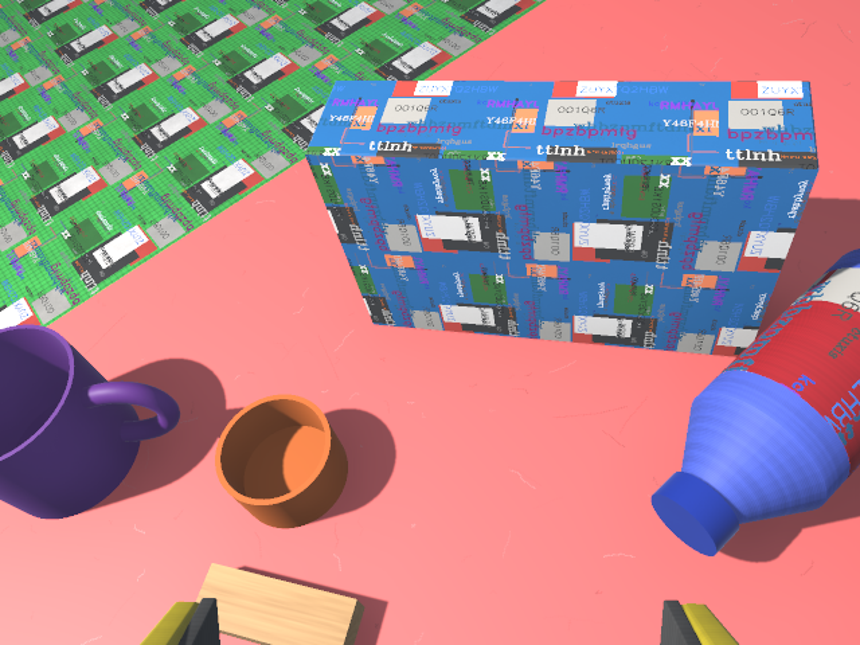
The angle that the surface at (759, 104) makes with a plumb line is 90 deg.
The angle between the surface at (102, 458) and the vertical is 1 deg.
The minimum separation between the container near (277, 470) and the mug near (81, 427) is 2.6 centimetres.
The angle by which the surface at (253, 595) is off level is 0 deg.
